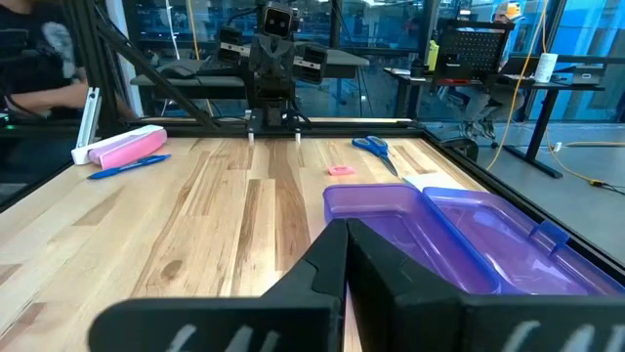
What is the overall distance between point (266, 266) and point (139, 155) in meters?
0.382

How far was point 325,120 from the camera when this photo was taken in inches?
33.40

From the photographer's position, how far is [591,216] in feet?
7.105

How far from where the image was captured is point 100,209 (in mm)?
426

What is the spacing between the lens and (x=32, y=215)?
0.402 meters

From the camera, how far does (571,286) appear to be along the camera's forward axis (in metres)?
0.334

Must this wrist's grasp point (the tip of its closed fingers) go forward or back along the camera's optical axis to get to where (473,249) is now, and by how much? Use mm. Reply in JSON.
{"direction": "forward", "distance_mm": 225}

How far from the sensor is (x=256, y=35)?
21.39 inches

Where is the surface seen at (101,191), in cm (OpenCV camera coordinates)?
(-32.6, 2.4, 46.8)

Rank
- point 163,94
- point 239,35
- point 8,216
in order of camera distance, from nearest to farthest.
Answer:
point 8,216, point 239,35, point 163,94

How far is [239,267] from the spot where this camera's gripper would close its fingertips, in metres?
0.268

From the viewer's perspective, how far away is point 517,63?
2.432m

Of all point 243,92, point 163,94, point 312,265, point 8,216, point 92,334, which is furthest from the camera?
point 243,92

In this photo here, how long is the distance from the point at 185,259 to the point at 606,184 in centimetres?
344.3

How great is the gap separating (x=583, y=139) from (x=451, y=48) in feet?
8.553

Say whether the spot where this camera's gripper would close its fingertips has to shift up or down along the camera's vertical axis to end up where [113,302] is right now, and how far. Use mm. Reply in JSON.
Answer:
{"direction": "down", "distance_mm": 100}

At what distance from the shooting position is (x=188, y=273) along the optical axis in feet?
1.088

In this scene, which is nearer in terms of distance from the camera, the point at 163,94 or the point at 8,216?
the point at 8,216

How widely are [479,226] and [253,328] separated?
0.461m

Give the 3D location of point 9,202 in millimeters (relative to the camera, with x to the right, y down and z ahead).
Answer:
(-421, 37, 424)

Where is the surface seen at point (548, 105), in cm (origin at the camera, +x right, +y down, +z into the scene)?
(206.7, -63.4, 282.4)

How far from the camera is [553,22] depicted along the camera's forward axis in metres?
3.435

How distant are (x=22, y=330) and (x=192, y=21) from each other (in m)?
3.571

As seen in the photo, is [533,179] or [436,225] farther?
[533,179]

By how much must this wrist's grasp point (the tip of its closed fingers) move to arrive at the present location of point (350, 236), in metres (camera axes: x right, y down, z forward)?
(-0.002, -0.001, -0.020)

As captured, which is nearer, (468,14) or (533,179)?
(533,179)

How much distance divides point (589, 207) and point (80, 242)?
9.693 feet
